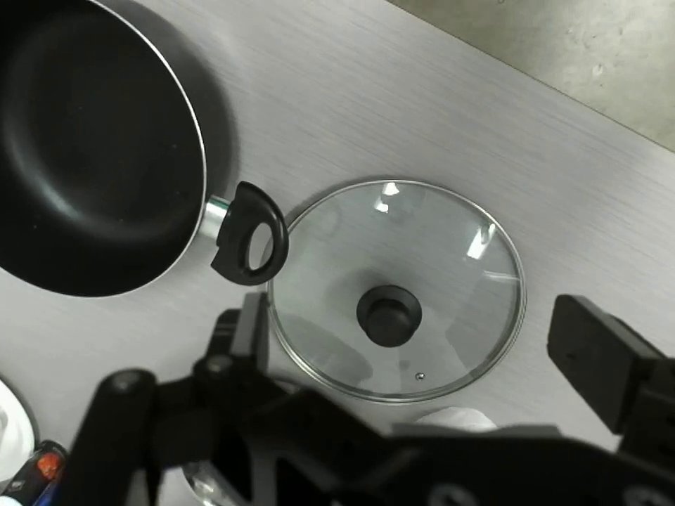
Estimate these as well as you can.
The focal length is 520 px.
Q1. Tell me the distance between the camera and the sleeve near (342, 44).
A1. I can't spot any sleeve.

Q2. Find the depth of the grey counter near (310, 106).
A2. Around 0.451 meters.

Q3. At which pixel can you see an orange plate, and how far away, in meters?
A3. This image doesn't seem to have an orange plate in it.

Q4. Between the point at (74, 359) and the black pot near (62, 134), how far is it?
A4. Roughly 0.277 meters.

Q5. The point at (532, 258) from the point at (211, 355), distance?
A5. I get 0.423 meters.

